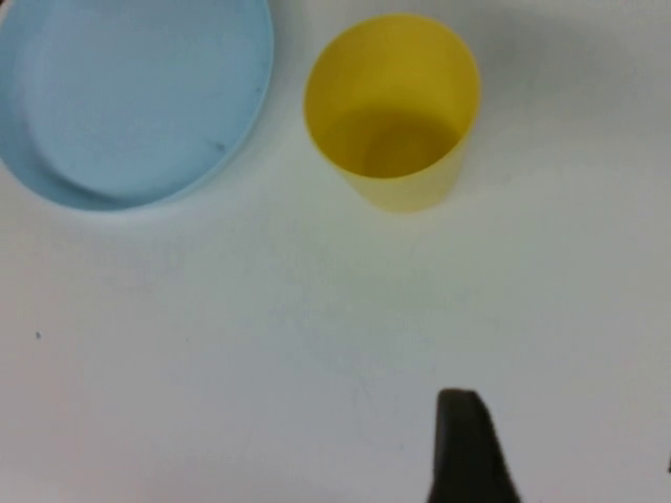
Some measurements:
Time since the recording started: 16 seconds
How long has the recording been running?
The recording has been running for 16 seconds.
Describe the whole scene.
A pale, mostly bare surface is seen from above with a few things on it. A round light blue dish or plate is partly in view at the top left, and an open yellow cup stands to the right of it. A dark, blurry gripper finger reaches in from the bottom edge.
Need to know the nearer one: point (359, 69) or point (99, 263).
point (359, 69)
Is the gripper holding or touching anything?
No, the gripper doesn't appear to be holding or touching any object.
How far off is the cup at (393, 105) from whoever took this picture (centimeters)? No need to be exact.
34 centimetres
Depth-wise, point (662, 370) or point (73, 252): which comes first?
point (662, 370)
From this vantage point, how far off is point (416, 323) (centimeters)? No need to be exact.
34 centimetres
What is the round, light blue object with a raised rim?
A plate or shallow dish
